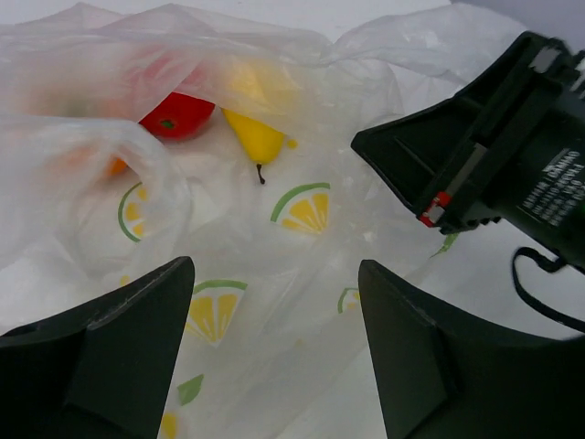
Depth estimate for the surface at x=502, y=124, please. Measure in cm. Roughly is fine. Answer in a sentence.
Measured from the camera, the surface at x=502, y=124 is 16 cm away.
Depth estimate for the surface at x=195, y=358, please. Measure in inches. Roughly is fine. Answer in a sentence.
The surface at x=195, y=358 has a depth from the camera of 11 in.
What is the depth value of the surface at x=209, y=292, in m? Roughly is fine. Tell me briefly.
The surface at x=209, y=292 sits 0.29 m from the camera.
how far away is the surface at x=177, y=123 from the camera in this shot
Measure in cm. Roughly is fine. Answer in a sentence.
From the viewpoint of this photo, the surface at x=177, y=123 is 32 cm away.
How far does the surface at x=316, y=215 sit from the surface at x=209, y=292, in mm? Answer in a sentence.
The segment joining the surface at x=209, y=292 and the surface at x=316, y=215 has a length of 116 mm.
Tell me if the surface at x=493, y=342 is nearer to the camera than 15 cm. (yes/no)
yes
